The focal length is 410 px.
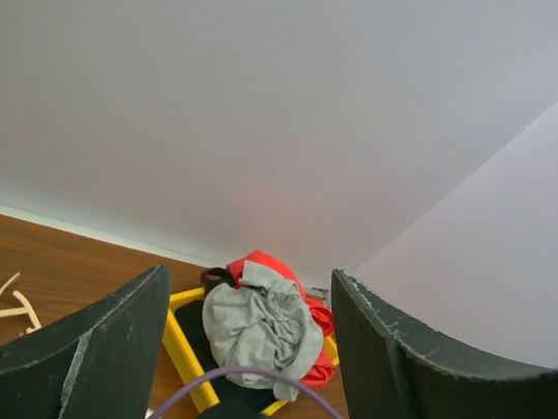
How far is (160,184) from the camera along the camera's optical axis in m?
0.744

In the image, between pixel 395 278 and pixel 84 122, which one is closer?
pixel 84 122

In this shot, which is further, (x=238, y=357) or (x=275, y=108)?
(x=275, y=108)

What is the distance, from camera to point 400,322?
0.094m

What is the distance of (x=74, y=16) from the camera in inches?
20.25

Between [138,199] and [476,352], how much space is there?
74.2 cm

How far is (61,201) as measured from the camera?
71.1cm

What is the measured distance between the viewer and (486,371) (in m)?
0.060

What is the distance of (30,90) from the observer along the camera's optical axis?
0.567 meters

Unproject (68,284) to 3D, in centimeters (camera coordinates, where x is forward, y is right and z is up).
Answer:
(63.9, -33.8, -12.0)

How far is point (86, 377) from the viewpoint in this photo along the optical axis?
7.9 centimetres

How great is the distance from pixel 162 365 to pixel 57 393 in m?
0.642

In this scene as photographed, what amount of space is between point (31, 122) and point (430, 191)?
83.0 cm

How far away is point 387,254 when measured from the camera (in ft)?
3.526

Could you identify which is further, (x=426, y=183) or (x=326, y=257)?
(x=326, y=257)

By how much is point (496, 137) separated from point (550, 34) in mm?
225

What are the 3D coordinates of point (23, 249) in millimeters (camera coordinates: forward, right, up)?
(629, -406, -63)

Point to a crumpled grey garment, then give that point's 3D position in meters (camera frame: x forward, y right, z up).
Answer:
[260,328], at (0.655, -0.031, -0.192)
